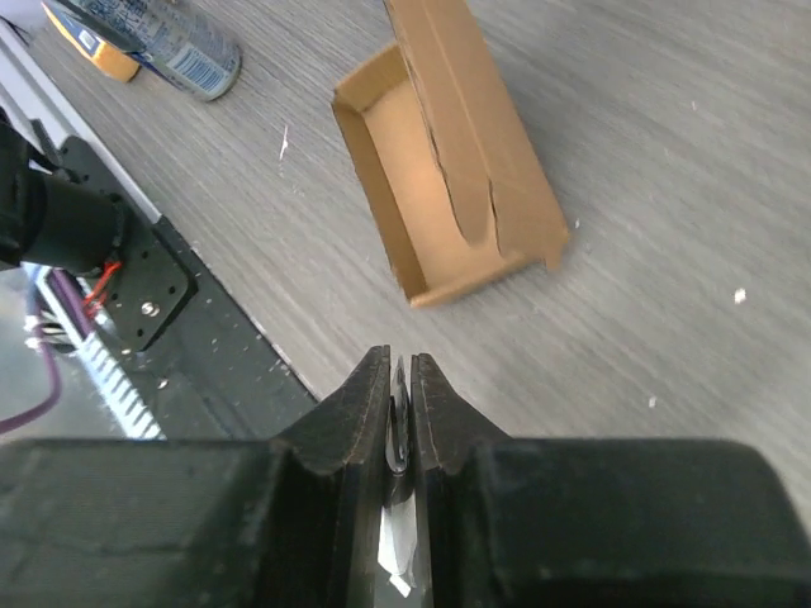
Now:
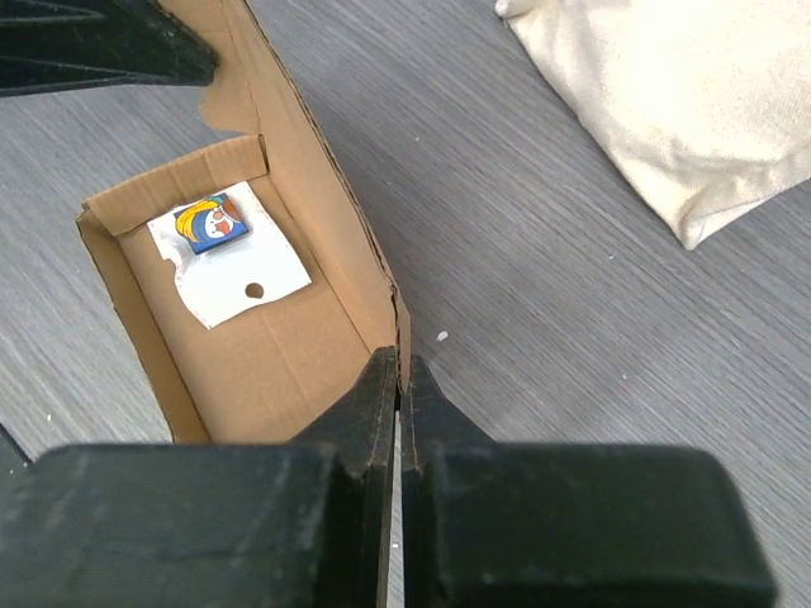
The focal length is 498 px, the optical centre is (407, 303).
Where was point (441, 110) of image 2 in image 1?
[718, 74]
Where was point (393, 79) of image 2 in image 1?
[661, 52]
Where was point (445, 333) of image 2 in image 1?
[743, 293]
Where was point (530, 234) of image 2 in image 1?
out of view
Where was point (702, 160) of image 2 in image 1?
out of view
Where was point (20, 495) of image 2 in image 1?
on the gripper
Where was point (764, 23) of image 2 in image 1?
out of view
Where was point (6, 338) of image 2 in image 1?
[311, 319]
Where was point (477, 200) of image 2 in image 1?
[768, 157]
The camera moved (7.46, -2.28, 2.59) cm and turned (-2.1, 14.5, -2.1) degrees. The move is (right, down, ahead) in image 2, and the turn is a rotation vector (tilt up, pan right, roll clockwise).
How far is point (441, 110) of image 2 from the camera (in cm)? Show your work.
Match in image 1: (718, 74)
Lens distortion: small
With the camera's turn undone = (718, 74) rotated by (2.1, -14.5, 2.1) degrees = (575, 87)
Shift in x = 575 - 441 = 134 px
Pixels from centre = 575 - 407 = 168 px
Depth = (focal length * move right - pixels from centre * move ahead) / shift = (498 * 7.46 - 168 * 2.59) / 134 = (3715.08 - 435.12) / 134 = 3279.96 / 134 = 24.5 cm
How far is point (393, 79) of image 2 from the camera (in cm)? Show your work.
Match in image 1: (661, 52)
Lens distortion: small
With the camera's turn undone = (661, 52) rotated by (2.1, -14.5, 2.1) degrees = (529, 59)
Shift in x = 529 - 393 = 136 px
Pixels from centre = 529 - 407 = 122 px
Depth = (focal length * move right - pixels from centre * move ahead) / shift = (498 * 7.46 - 122 * 2.59) / 136 = (3715.08 - 315.98) / 136 = 3399.1 / 136 = 25.0 cm
